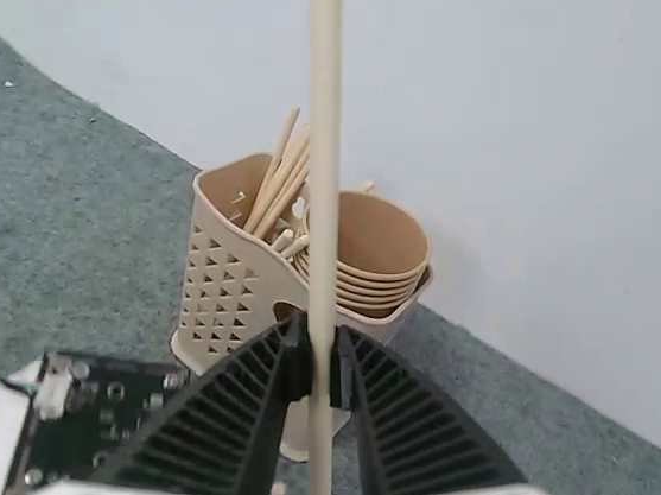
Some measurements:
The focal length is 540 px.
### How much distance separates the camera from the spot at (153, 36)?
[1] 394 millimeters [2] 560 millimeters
2

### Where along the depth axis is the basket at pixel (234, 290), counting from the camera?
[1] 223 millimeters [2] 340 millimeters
2

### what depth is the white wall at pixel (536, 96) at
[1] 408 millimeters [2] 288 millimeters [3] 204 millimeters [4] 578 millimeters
1

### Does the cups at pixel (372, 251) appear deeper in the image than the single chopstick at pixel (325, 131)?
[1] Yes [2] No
1

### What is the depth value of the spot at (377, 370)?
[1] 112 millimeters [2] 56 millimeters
1

